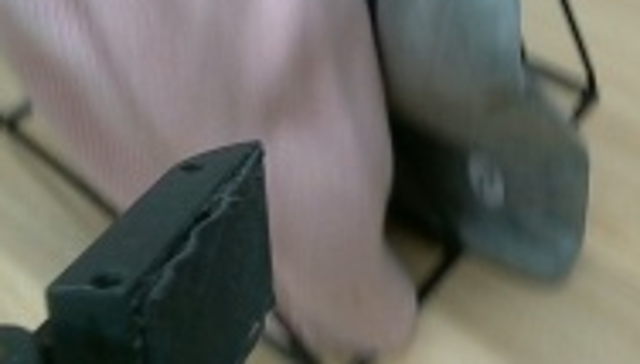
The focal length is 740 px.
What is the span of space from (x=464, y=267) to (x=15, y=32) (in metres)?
0.156

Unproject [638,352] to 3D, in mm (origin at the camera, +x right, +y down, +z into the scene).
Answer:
(101, 55, 225)

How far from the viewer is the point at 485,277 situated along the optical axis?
0.251 m

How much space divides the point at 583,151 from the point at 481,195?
3.9cm

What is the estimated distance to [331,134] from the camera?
0.601 feet

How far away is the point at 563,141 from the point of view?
21.0cm

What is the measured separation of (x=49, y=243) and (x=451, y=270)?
0.483 ft

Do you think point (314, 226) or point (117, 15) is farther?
point (314, 226)

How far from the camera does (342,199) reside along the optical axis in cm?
19.1

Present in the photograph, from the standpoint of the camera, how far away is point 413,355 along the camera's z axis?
0.788 feet

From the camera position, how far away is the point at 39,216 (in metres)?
0.303

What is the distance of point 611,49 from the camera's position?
1.000 ft

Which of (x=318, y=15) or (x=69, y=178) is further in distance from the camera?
(x=69, y=178)

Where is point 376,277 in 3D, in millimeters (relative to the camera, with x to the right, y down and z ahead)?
(17, 28, 218)

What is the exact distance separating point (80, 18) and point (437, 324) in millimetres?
146

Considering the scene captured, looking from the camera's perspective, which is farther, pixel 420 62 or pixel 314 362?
pixel 314 362

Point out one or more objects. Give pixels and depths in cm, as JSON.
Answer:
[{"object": "pink hat", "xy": [168, 22], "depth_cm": 16.0}]

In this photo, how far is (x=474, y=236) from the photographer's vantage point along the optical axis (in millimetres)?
255
